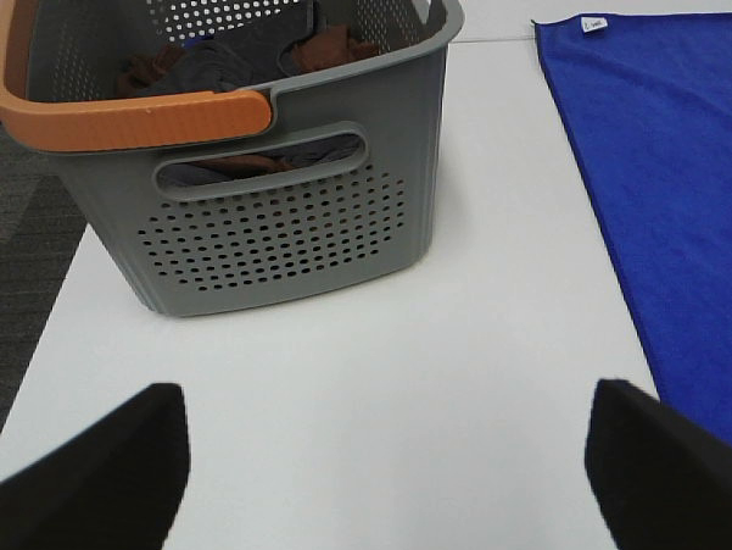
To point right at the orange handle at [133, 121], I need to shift 4.8 in to the left and 1.3 in up.
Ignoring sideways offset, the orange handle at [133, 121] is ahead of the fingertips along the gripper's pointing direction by 8.1 in.
